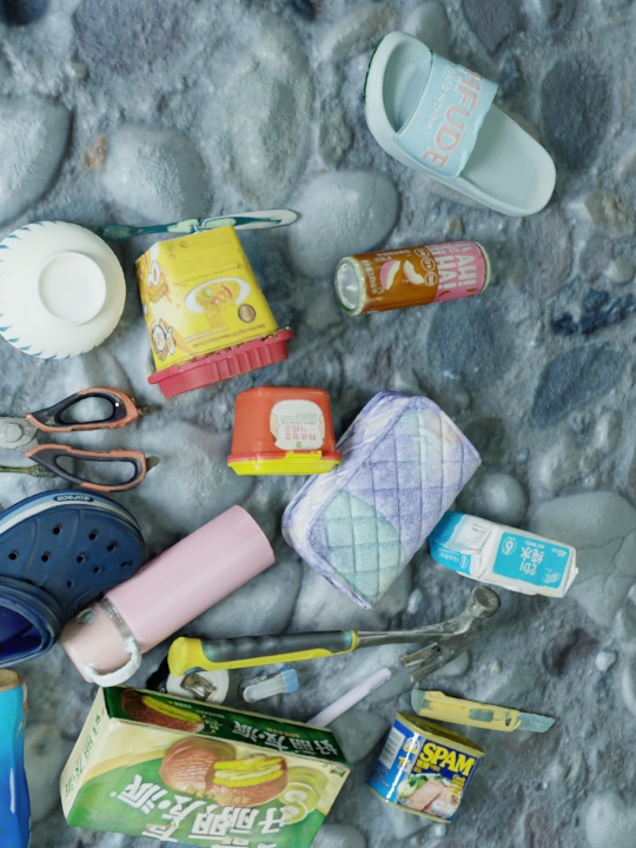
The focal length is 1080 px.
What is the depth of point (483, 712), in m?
1.159
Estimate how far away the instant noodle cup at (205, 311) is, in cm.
93.1
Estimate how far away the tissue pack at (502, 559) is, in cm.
110.5
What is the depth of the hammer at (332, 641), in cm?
102.1
